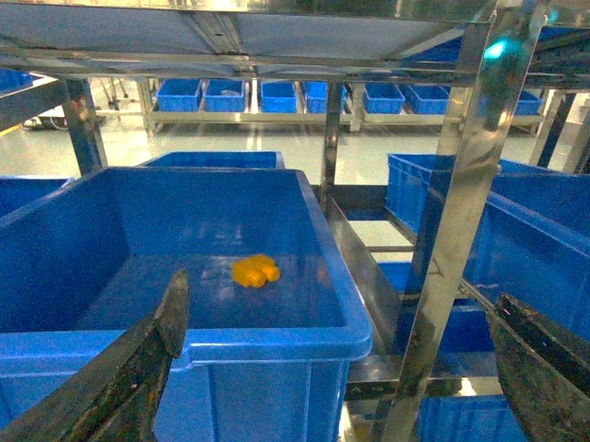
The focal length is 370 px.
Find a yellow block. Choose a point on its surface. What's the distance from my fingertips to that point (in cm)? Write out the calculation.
Where the fingertips would meet: pixel (335, 312), depth ≈ 10.0 cm
Yellow block: pixel (256, 271), depth ≈ 60.7 cm
Ahead = object depth − fingertip depth = 60.7 − 10.0 = 50.7 cm
Right of the fingertips ≈ -8.6 cm
Down from the fingertips ≈ 4.7 cm
Distance = √(ahead² + right² + down²) = √(50.7² + (-8.6)² + 4.7²) = 51.6 cm
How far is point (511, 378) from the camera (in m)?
0.09
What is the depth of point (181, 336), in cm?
9.8
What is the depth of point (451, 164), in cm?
30.6
